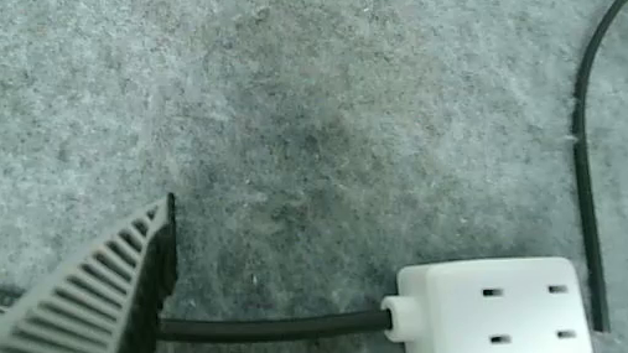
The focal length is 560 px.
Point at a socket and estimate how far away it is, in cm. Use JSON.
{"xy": [493, 315], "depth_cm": 15.0}
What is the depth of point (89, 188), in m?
0.15
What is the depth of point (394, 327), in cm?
15.1
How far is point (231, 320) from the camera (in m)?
0.15
